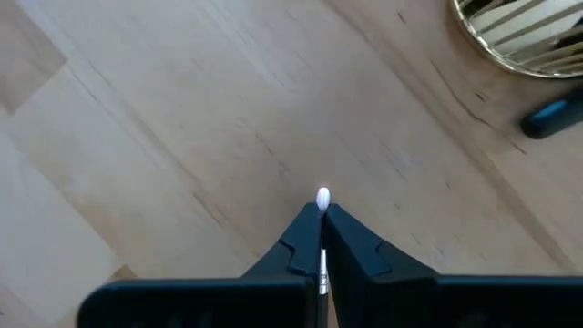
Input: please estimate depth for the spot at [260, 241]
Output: The camera sees the spot at [260, 241] at a depth of 9.0 cm.
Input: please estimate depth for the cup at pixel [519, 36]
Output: The camera sees the cup at pixel [519, 36] at a depth of 7.8 cm.
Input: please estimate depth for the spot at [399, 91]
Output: The camera sees the spot at [399, 91] at a depth of 8.2 cm.
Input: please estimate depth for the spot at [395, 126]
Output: The camera sees the spot at [395, 126] at a depth of 8.4 cm.
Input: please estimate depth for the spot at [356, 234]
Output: The camera sees the spot at [356, 234] at a depth of 8.0 cm.
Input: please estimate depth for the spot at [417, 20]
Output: The camera sees the spot at [417, 20] at a depth of 7.9 cm.
